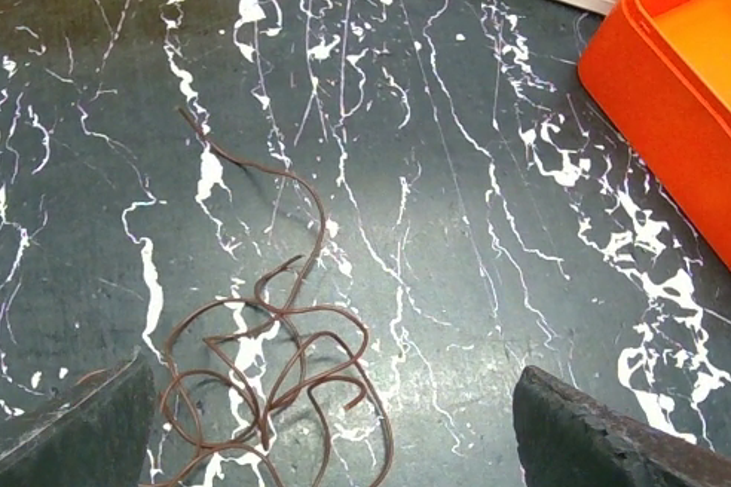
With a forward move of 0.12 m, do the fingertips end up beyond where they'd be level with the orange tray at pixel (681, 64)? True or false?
False

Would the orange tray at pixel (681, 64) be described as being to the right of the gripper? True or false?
True

